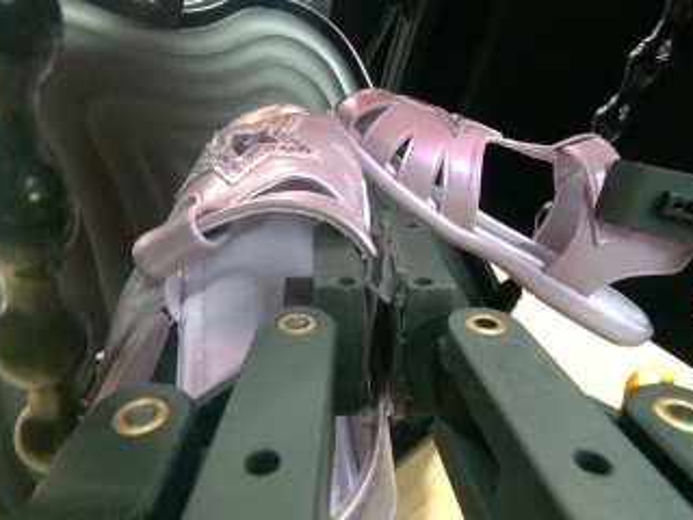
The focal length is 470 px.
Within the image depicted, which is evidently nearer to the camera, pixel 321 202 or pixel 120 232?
pixel 321 202

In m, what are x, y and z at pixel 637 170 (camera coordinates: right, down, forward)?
(0.109, -0.034, 0.178)

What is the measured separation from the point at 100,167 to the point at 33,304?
0.508 ft

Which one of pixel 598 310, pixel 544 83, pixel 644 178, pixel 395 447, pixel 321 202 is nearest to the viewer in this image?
pixel 321 202

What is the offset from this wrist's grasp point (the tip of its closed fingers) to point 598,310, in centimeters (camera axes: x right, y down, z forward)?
(10.0, 2.0, 8.9)

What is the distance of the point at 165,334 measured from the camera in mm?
90

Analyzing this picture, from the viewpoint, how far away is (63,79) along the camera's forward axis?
22.2cm

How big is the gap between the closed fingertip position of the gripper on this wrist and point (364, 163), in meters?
0.098

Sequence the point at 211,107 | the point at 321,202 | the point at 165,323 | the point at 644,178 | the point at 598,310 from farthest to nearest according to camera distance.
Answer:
the point at 211,107
the point at 598,310
the point at 644,178
the point at 321,202
the point at 165,323

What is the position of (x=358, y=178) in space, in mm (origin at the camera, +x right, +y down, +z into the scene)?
(4, -26, 151)

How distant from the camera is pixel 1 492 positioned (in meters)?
0.137

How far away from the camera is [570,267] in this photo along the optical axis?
0.200m

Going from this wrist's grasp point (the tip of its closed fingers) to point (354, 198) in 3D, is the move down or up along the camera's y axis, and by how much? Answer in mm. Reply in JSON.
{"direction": "up", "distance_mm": 19}

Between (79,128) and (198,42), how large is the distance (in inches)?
4.00

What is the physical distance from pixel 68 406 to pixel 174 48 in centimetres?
24.1

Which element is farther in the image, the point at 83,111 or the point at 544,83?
the point at 544,83

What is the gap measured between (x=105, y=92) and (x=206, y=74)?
2.46 inches

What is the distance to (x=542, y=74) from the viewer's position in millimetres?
1212

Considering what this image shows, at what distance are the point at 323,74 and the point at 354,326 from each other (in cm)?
28.3

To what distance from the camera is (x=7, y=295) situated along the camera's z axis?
0.077 meters

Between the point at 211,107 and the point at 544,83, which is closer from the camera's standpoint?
the point at 211,107

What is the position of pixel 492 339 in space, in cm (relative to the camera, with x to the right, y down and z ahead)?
(2.3, 1.2, 7.4)

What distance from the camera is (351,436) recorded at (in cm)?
9.8

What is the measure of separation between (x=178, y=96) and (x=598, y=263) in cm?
22.7

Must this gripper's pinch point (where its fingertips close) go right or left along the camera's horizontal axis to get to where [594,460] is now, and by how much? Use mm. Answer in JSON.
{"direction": "right", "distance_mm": 20}

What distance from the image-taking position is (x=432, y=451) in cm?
33.0

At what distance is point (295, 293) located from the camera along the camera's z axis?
0.090 metres
